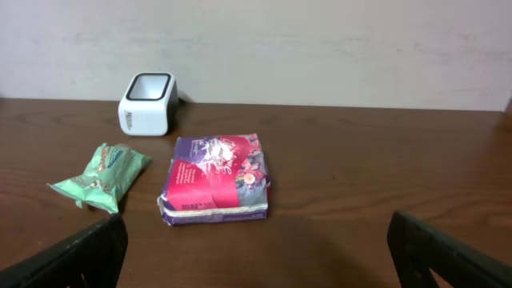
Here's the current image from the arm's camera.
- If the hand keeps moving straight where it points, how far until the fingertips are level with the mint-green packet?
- 7.3 inches
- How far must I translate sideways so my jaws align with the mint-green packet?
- 7.4 inches to the left
